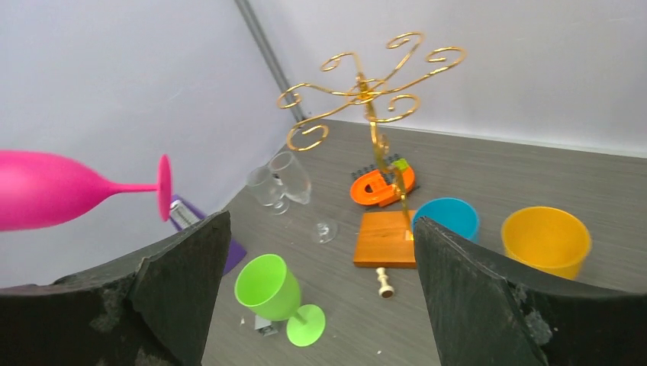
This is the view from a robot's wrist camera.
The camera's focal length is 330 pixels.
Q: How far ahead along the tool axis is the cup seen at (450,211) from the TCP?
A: 0.185 m
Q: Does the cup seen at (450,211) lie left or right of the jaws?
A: right
